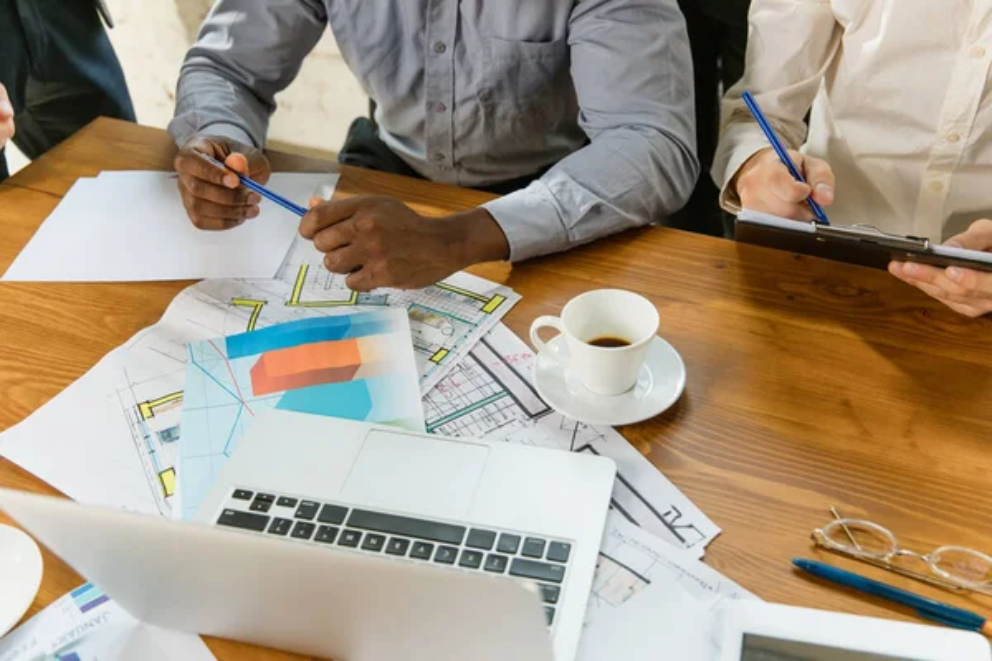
[request] How far back from the lens is the blue pen located at (782, 152) (cm)? Digits only.
[reply] 134.3
[request] Check the photo: how much farther is the surface at (599, 238) than the laptop keyboard located at (405, 539) (cm)? Digits only.
[reply] 31.4
[request] Please determine how far apart the laptop keyboard located at (405, 539) and the blue pen located at (782, 152) are. Give it in cm. Digits only.
[reply] 57.6
[request] So how far away from us is the white saucer located at (614, 407) in this picture (cm)? Digits only.
[reply] 113.6
